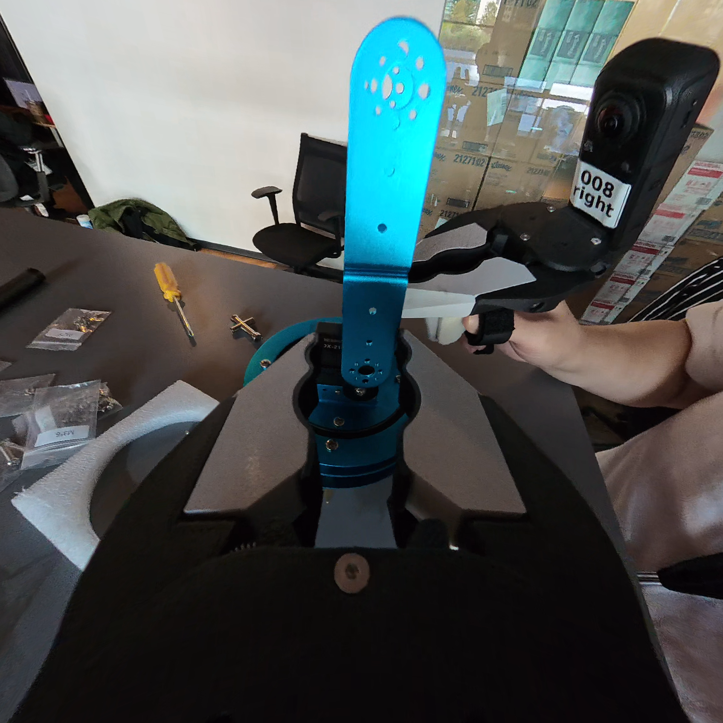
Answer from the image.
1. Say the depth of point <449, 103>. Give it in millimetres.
1835 millimetres
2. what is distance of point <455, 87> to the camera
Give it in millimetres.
1777 millimetres
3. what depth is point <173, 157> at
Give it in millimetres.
2323 millimetres
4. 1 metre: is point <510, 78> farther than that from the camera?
yep
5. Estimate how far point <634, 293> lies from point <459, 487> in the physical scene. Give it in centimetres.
311.0 centimetres
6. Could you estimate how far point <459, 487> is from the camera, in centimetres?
6.7 centimetres
